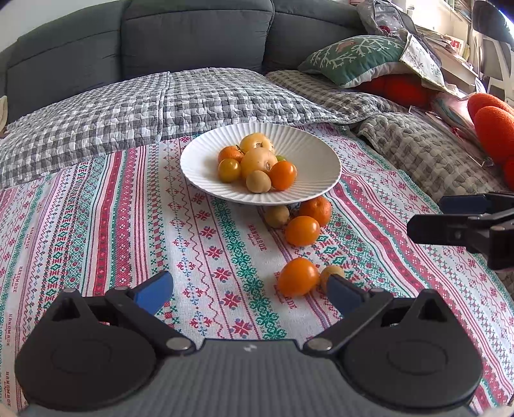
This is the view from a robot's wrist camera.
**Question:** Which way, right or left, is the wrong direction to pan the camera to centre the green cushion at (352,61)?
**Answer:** left

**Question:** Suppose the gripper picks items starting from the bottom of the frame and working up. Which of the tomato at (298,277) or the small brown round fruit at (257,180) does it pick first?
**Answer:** the tomato

